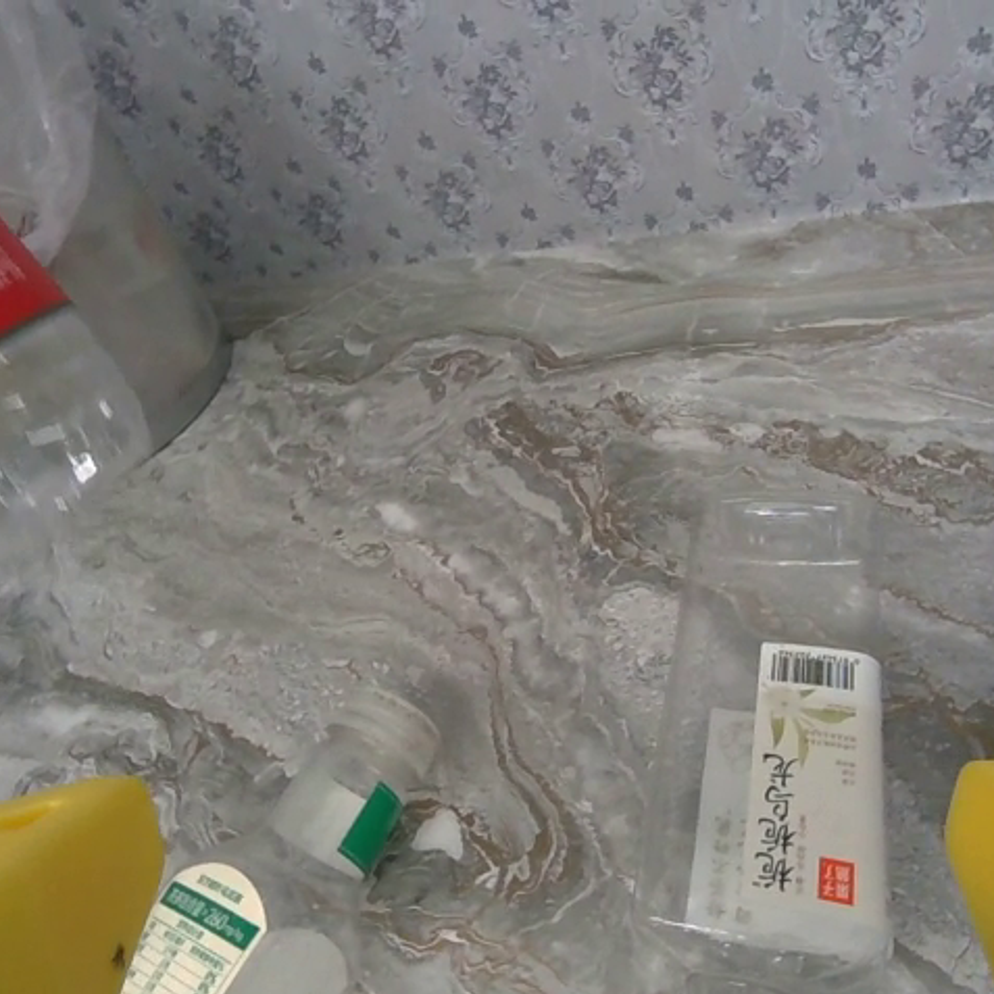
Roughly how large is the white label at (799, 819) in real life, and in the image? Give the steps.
True size ≈ 8.7 cm
Opposite edges: (785, 946), (818, 648)
Apparent size = √((818 - 785)² + (946 - 648)²) = 300 px
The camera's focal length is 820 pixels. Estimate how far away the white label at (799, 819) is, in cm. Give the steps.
Depth = focal length · true size / apparent size = 820 · 8.7 / 300 = 23.8 cm
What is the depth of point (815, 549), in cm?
34.6
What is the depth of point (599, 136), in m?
0.537
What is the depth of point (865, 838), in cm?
22.3
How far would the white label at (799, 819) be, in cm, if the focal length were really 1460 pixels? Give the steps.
Depth = focal length · true size / apparent size = 1460 · 8.7 / 300 = 42.3 cm
